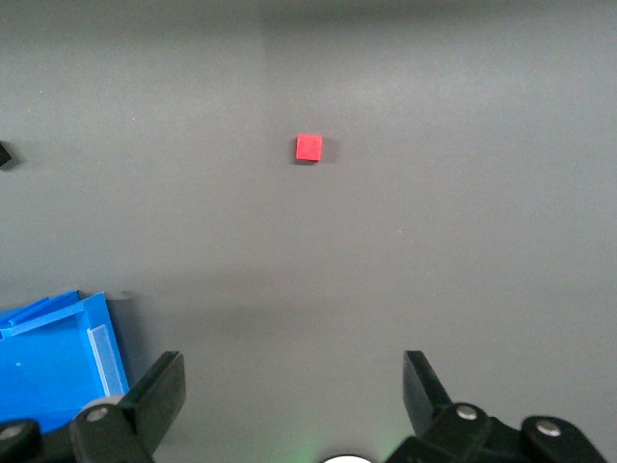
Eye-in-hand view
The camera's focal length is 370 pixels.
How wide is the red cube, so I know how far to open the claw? 0.035 m
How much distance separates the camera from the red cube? 0.546 m
